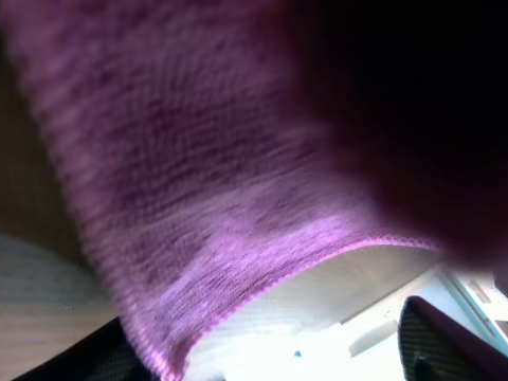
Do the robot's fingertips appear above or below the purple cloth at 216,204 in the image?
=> below
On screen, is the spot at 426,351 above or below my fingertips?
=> below
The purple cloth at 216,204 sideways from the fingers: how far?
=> left 13 millimeters
